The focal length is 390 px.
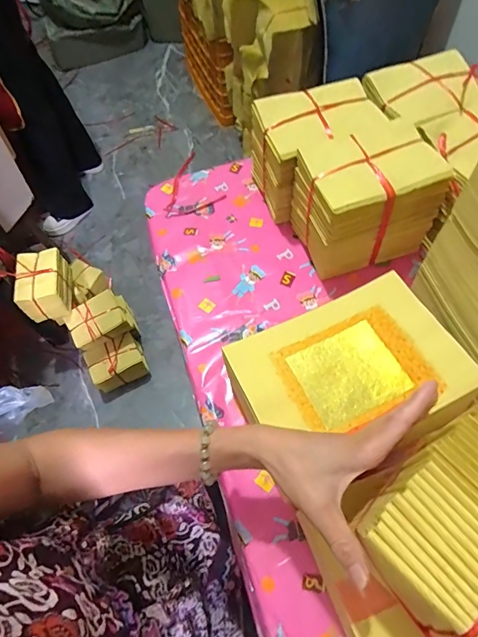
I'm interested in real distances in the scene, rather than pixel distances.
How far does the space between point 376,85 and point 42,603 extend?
0.687 meters

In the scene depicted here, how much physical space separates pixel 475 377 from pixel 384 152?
28.8cm

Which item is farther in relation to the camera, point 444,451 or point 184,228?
point 184,228

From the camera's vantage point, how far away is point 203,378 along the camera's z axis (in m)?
0.512

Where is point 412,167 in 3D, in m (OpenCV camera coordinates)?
(0.212, -0.185, 0.481)

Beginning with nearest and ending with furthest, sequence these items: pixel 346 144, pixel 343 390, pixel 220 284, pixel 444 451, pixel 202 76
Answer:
pixel 444 451, pixel 343 390, pixel 346 144, pixel 220 284, pixel 202 76

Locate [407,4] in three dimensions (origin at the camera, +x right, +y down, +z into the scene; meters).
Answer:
(0.452, -0.844, 1.055)

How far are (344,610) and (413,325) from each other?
0.287 m

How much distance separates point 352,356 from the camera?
0.435 metres

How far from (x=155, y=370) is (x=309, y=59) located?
43.22 inches

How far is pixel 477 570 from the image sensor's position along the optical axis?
24.6 centimetres

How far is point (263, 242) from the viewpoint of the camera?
2.014 feet

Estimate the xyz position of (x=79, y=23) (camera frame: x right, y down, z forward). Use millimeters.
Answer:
(-790, -1461, 1944)

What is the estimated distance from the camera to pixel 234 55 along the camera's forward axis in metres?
1.484

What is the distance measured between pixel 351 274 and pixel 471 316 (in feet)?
0.610

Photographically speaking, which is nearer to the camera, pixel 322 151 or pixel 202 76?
pixel 322 151

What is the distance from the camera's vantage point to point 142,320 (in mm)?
1404

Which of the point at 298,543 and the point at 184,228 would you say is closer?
the point at 298,543

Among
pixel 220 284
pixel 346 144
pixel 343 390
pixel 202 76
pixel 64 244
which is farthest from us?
pixel 202 76

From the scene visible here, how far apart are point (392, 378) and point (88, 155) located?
172.0 cm

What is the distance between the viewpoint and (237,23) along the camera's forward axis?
137.4 cm

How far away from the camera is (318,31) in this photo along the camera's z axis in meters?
1.125

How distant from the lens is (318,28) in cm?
111.8
